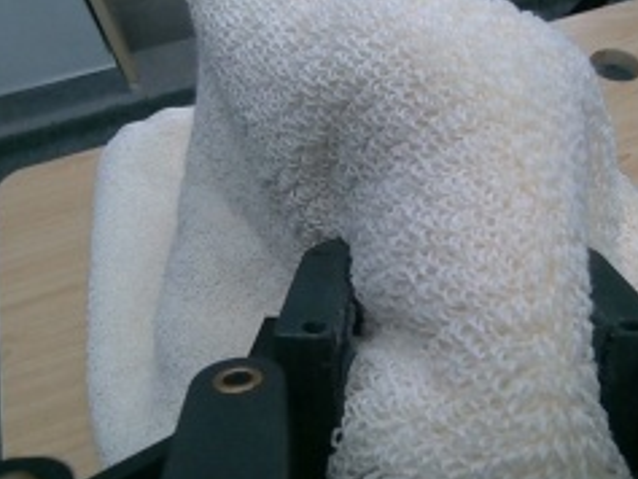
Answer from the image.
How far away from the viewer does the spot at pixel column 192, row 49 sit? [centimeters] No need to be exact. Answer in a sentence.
The spot at pixel column 192, row 49 has a depth from the camera of 159 centimeters.
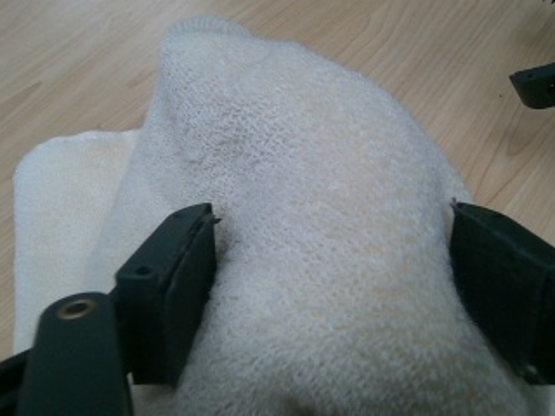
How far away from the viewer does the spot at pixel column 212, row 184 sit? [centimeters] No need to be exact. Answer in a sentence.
The spot at pixel column 212, row 184 has a depth from the camera of 12 centimeters.
